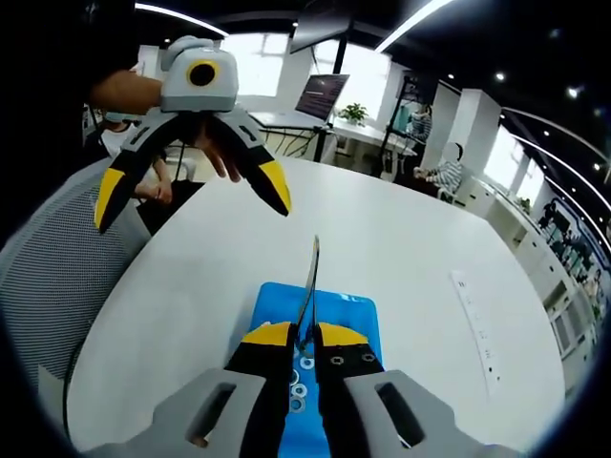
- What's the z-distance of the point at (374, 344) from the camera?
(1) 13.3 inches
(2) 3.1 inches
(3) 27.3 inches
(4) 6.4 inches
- 4
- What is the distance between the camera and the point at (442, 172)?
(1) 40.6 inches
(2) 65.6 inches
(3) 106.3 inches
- 2
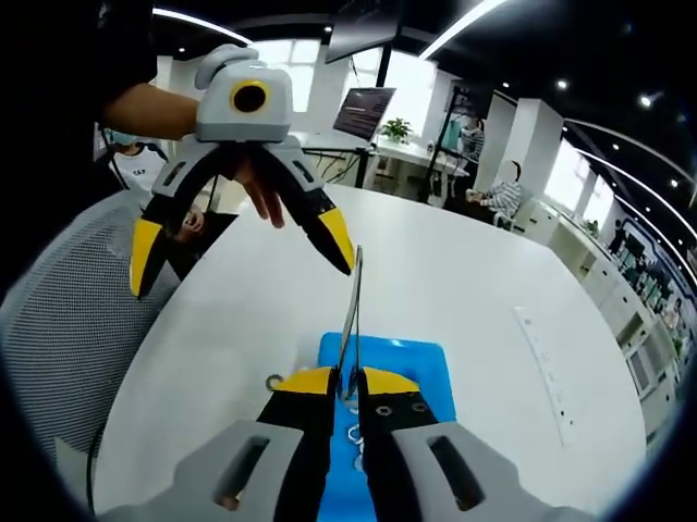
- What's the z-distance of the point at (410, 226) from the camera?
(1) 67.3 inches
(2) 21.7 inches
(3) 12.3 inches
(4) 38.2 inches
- 2
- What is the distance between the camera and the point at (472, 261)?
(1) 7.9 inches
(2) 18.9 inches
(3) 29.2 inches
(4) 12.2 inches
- 2
